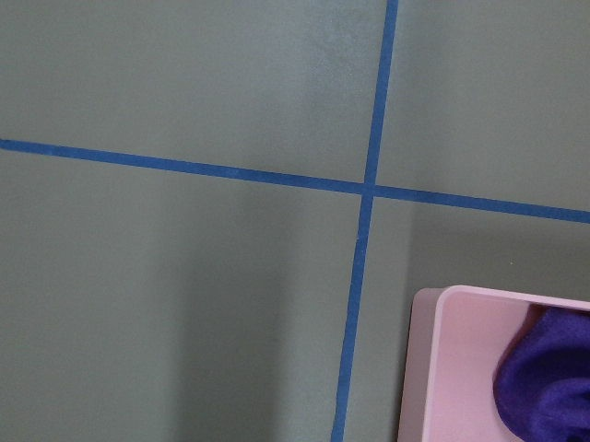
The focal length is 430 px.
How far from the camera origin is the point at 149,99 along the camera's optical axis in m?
0.389

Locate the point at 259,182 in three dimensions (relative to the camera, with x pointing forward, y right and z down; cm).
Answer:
(37.9, -3.3, -3.3)

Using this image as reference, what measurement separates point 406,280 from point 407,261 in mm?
16

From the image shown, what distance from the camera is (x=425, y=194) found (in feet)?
1.218

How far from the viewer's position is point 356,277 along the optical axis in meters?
0.369

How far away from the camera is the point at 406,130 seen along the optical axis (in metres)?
0.376

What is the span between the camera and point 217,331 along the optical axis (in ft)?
1.216

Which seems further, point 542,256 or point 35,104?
point 35,104

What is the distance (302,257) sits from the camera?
0.372 m

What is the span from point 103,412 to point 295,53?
35.9cm

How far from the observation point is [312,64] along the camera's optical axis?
0.385m

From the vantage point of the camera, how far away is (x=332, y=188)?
376 mm

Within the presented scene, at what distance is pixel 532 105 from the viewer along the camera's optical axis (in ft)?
1.222

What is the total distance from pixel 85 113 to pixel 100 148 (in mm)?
37

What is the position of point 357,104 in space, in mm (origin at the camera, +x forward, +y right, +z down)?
(380, 54, -103)

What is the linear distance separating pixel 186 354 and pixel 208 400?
4.4 centimetres

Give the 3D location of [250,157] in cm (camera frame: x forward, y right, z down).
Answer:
(38.1, -4.1, -5.5)

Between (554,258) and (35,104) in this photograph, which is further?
(35,104)

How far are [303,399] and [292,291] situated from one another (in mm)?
91

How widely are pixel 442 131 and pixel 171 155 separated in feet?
0.794
